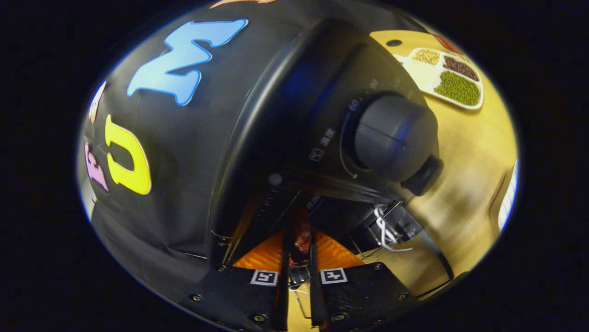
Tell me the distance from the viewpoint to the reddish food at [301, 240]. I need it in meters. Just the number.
0.10
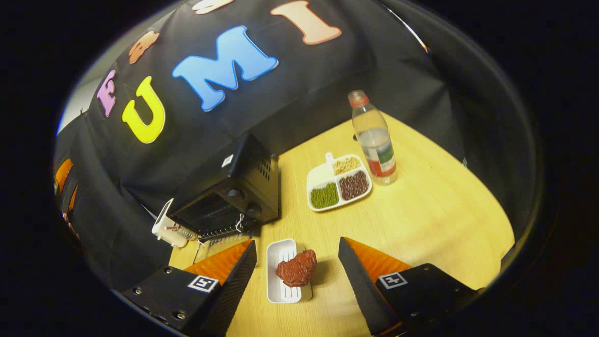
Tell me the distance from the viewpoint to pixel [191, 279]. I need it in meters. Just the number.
0.06
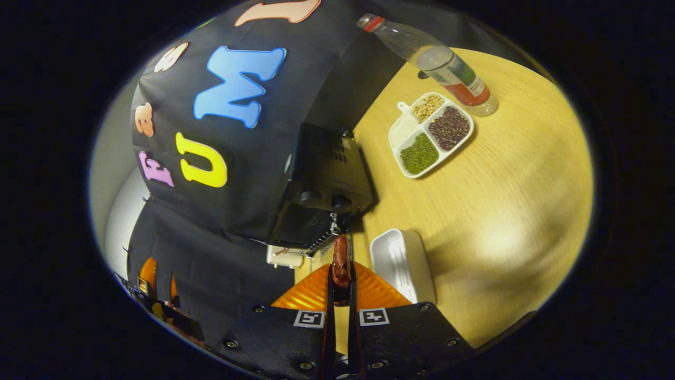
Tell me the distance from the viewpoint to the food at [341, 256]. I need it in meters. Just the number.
0.11
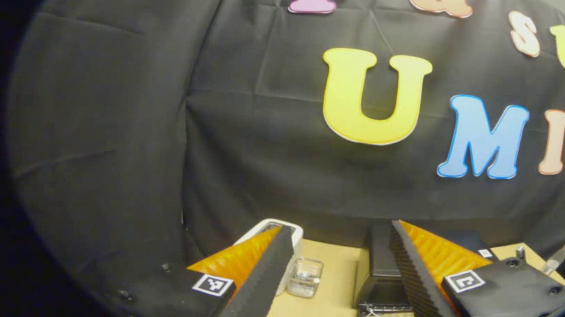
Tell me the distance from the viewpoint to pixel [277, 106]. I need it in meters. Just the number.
0.72
